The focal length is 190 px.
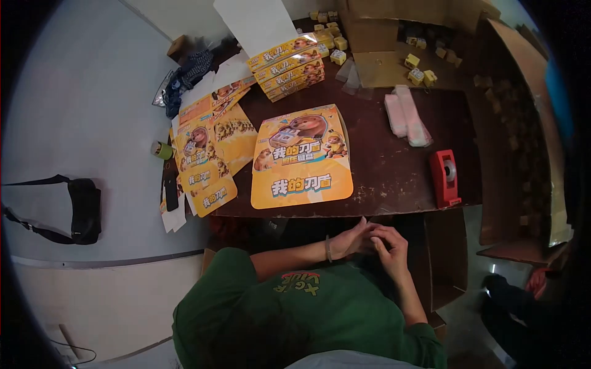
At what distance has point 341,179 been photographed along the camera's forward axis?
32.9 centimetres

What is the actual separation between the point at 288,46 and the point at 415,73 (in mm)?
404

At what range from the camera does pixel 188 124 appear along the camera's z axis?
671mm

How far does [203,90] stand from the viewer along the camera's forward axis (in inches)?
26.53

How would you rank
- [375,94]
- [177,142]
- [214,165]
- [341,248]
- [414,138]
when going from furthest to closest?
[177,142], [214,165], [375,94], [414,138], [341,248]

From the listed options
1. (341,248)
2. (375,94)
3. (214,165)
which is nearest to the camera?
(341,248)

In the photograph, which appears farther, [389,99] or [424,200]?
[389,99]

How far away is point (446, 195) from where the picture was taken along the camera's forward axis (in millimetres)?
359

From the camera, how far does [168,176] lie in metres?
0.713

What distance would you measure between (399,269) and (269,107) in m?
0.639

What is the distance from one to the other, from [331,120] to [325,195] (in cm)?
18.0

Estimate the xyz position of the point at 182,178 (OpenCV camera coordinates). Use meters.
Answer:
(-0.430, -0.007, 0.666)

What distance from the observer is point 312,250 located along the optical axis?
42.3 cm

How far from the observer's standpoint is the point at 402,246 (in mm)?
333

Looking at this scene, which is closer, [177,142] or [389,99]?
[389,99]

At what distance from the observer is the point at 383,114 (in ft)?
1.628

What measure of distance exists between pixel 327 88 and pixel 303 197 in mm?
413

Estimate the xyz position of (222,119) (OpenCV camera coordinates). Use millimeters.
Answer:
(-248, -220, 629)

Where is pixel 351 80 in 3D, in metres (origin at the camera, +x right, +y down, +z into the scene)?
(0.200, -0.329, 0.539)

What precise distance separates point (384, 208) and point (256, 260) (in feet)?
1.159

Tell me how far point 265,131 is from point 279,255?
11.93 inches

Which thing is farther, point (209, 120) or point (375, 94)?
point (209, 120)

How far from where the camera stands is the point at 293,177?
360 mm
